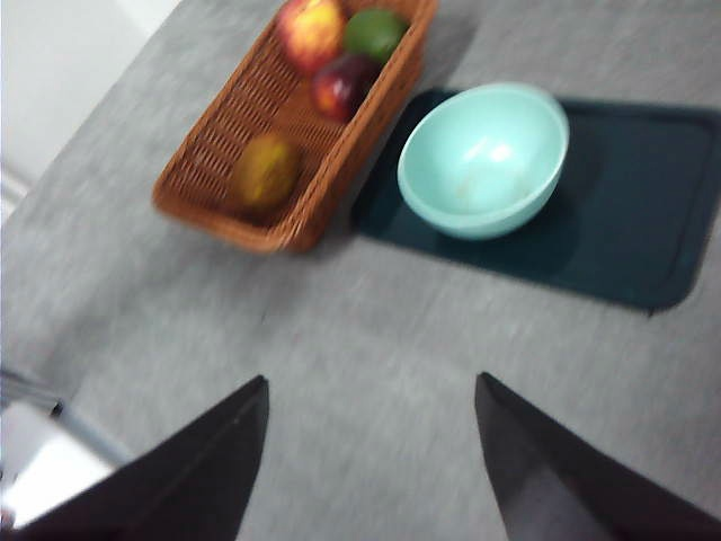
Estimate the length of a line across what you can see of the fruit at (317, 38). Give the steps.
True size ≈ 6.3 cm
Edges: (279, 38), (341, 38)
Size in the image = 341 − 279 = 62 px
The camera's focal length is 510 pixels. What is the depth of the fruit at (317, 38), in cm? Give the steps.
Depth = focal length × true size / size in the image = 510 × 6.3 / 62 = 51.8 cm
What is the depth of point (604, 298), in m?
0.339
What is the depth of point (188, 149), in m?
0.509
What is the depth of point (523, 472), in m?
0.092
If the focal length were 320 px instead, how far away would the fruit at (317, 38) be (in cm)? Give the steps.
Depth = focal length × true size / size in the image = 320 × 6.3 / 62 = 32.5 cm
